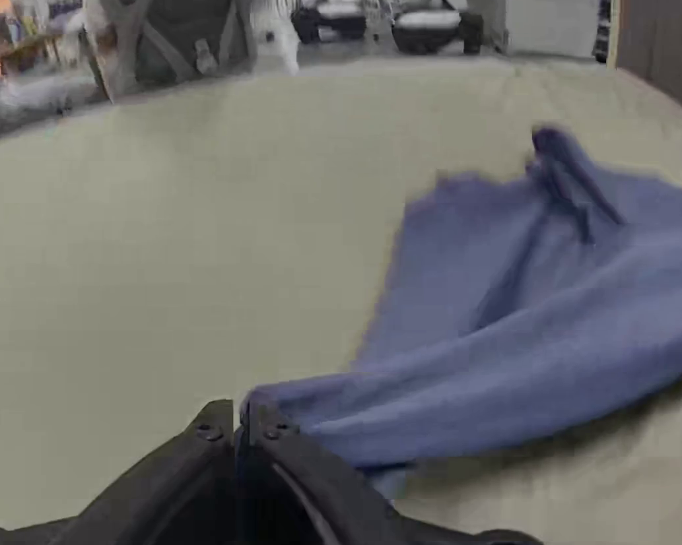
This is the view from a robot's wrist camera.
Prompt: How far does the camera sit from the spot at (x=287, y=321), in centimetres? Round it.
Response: 28 cm

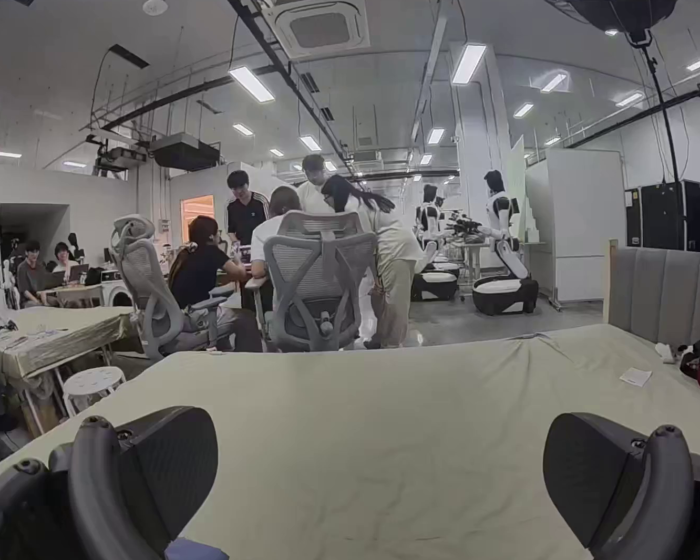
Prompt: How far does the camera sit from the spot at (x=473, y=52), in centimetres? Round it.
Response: 301 cm

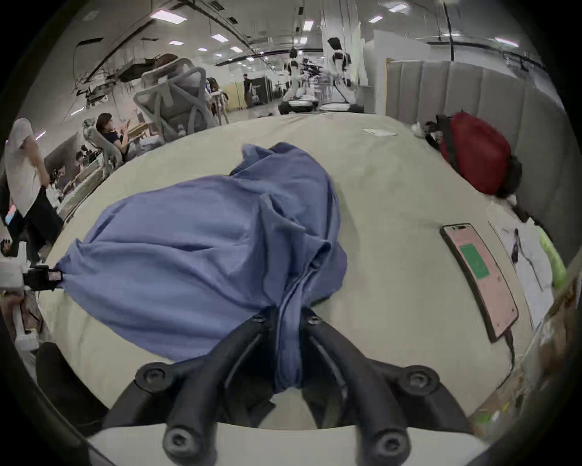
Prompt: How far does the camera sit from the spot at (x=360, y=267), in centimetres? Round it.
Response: 16 cm

